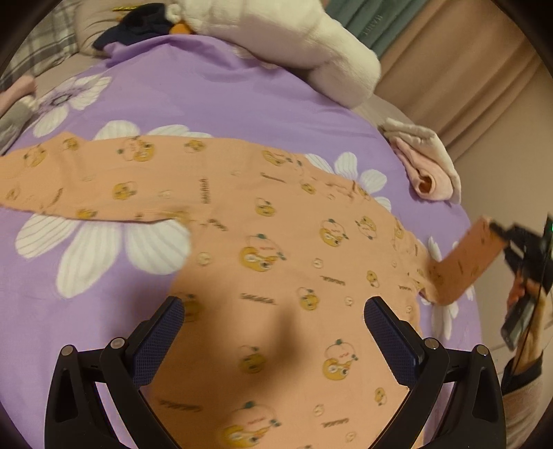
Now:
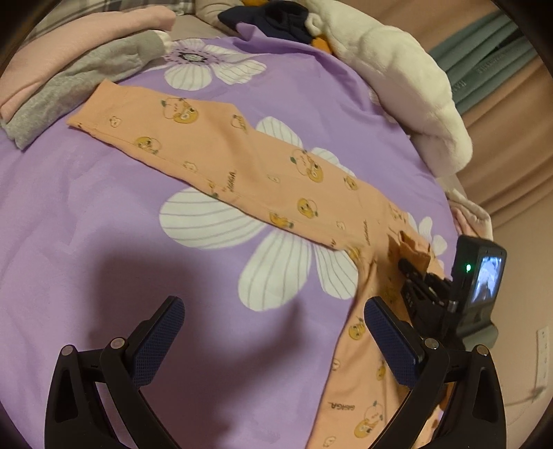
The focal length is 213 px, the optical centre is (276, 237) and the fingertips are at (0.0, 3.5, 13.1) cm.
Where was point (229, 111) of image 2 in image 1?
[63, 138]
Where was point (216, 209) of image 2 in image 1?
[46, 223]
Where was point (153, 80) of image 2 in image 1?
[24, 139]
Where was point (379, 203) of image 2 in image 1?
[241, 154]
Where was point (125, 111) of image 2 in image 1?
[4, 176]
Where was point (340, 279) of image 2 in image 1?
[160, 251]
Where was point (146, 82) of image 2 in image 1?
[20, 143]
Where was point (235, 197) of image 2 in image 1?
[54, 208]
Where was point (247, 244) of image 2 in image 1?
[64, 242]
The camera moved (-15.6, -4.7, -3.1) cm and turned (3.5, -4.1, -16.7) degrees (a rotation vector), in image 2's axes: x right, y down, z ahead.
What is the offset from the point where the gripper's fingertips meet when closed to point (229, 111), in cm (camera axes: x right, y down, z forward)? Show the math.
Match in image 1: (63, 138)
Lens distortion: too large to triangulate
Estimated depth ~ 19.9 cm
Right of the camera ~ -5.1 cm
Down from the camera ~ -13.7 cm
From the fingertips = (right, down, depth) - fingertips = (-5.1, -13.7, 19.9) - (0.0, 3.5, 13.1) = (-5.1, -17.2, 6.8) cm
Would the fingertips close on that exact spot? no
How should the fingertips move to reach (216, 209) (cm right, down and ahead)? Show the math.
Match in image 1: (46, 223)
Lens distortion: too large to triangulate
Estimated depth ~ 16.0 cm
Right of the camera = (x - centre x) * depth / focal length = (216 - 276) * 16.0 / 213 = -4.5 cm
Down from the camera = (y - centre y) * depth / focal length = (209 - 237) * 16.0 / 213 = -2.1 cm
From the fingertips = (right, down, depth) - fingertips = (-4.5, -2.1, 16.0) - (0.0, 3.5, 13.1) = (-4.5, -5.6, 2.9) cm
Would the fingertips close on that exact spot? no
